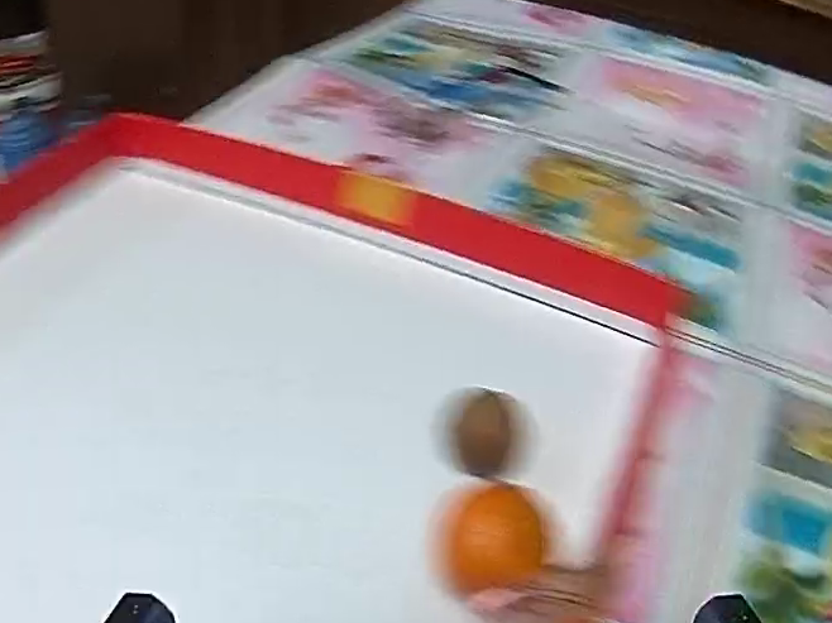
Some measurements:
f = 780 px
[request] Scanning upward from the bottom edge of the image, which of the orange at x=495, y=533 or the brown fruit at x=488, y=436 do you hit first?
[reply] the orange
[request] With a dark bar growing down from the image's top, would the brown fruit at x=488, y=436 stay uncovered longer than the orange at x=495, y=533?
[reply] no
